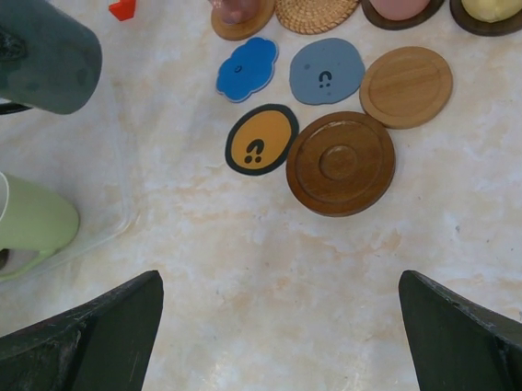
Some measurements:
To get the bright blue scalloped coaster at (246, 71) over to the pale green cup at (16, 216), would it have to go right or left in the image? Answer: left
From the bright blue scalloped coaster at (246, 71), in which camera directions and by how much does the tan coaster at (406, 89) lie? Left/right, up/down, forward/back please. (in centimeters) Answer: right by 16.9cm / down by 5.0cm / back by 8.4cm
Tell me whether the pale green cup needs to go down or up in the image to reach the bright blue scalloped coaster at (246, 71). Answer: up
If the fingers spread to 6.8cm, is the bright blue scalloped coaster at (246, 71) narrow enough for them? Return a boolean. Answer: false
